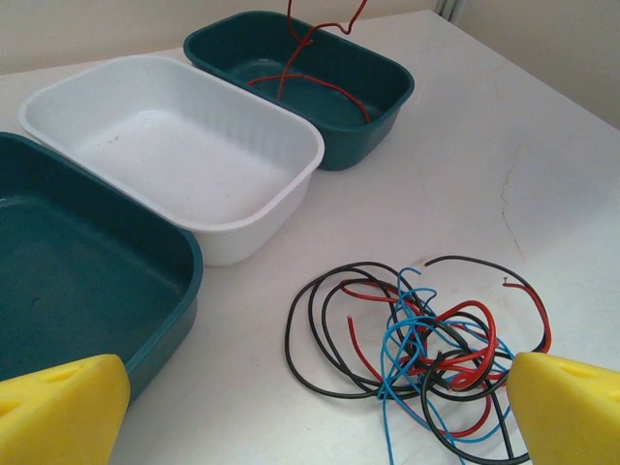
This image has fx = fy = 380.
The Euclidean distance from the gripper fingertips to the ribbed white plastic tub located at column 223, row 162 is thirty-three centimetres.
